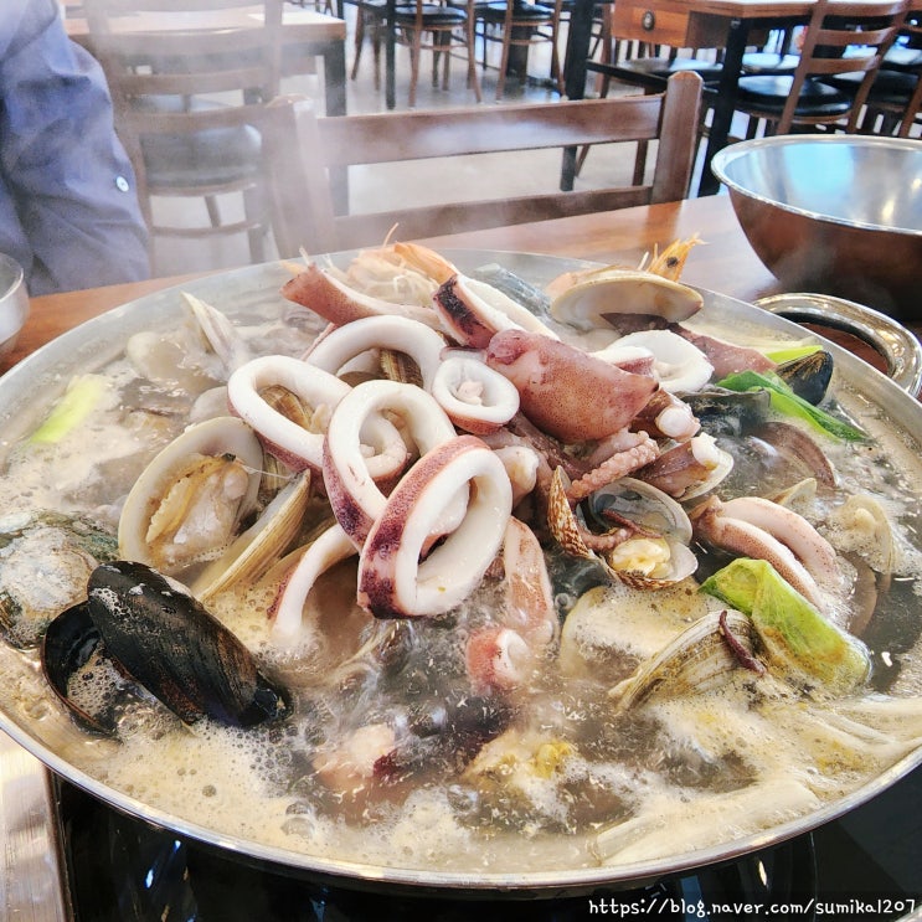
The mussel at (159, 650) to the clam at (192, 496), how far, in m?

Just about 0.089m.

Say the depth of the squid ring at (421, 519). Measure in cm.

The squid ring at (421, 519) sits about 42.1cm away.

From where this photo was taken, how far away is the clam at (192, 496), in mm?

Around 471mm.

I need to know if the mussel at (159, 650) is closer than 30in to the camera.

yes

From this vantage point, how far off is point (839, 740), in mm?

Roughly 414mm from the viewpoint.

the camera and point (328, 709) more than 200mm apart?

yes

